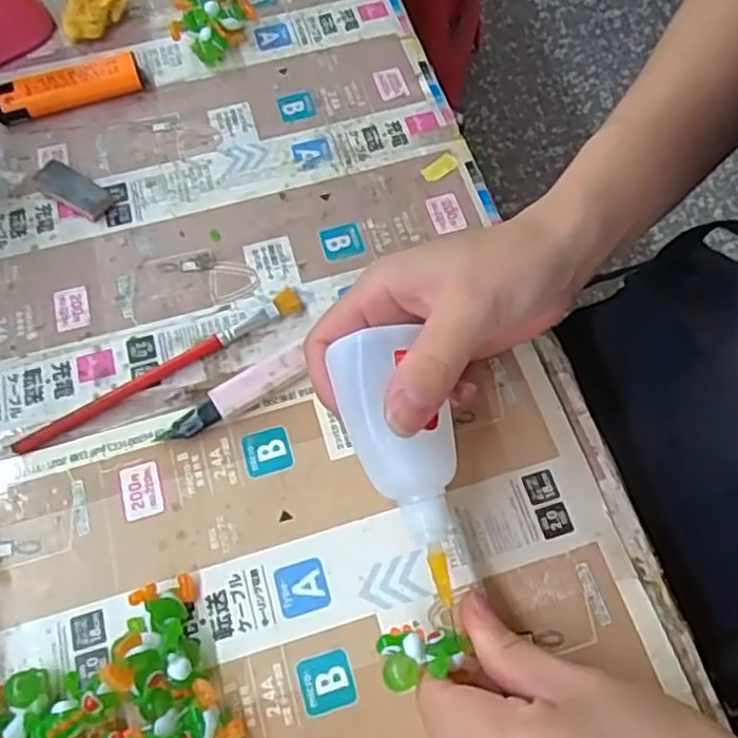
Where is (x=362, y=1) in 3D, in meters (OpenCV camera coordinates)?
(-0.004, -0.224, 0.431)

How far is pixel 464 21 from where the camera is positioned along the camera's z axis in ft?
4.132

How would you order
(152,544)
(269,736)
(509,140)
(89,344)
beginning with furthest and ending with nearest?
(509,140)
(89,344)
(152,544)
(269,736)

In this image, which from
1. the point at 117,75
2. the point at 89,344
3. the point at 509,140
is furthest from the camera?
the point at 509,140

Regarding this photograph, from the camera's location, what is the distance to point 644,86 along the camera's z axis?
11.87 inches

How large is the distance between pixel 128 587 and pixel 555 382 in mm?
202

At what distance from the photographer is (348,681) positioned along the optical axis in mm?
268

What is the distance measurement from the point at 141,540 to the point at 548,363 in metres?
0.193

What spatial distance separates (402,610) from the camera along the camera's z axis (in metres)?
0.278

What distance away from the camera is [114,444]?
1.016 feet

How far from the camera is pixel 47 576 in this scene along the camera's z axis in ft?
0.939

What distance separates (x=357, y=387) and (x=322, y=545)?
0.077m

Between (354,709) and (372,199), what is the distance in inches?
9.37

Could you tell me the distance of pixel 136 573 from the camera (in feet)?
0.939

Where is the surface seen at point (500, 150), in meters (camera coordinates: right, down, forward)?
(0.244, -0.406, 1.312)

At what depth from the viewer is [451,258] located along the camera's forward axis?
26.2 cm

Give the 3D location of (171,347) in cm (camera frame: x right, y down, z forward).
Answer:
(-9.3, -1.0, 33.2)

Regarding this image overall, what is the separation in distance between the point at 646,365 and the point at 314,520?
7.48 inches

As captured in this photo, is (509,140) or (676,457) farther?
(509,140)

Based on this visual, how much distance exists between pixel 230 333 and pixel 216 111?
0.144 m

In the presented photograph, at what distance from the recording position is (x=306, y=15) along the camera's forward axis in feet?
1.399

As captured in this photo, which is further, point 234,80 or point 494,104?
point 494,104

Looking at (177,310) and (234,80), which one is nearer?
(177,310)
